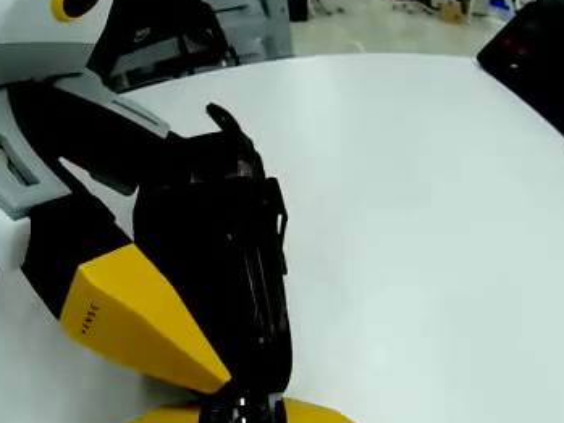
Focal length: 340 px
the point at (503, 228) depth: 0.19 meters
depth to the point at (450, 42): 2.55 meters
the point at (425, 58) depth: 0.42 meters
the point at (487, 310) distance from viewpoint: 0.15 meters
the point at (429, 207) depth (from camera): 0.21 meters
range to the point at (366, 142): 0.27 meters
